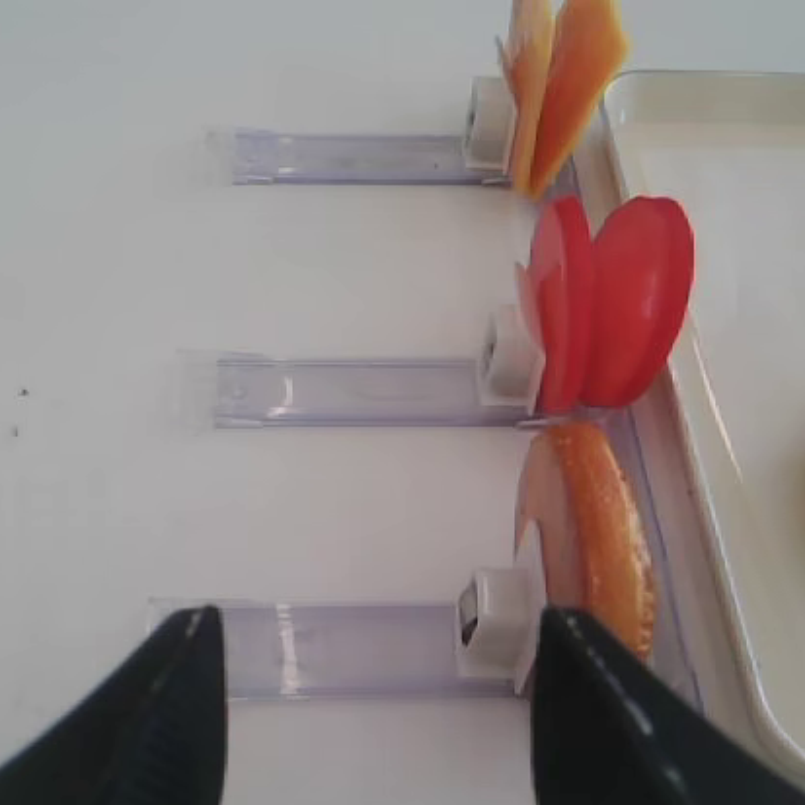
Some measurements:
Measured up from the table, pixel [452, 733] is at 0mm.
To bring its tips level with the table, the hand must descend 196mm.
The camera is 310mm above the table.
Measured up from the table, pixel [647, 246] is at 74mm.
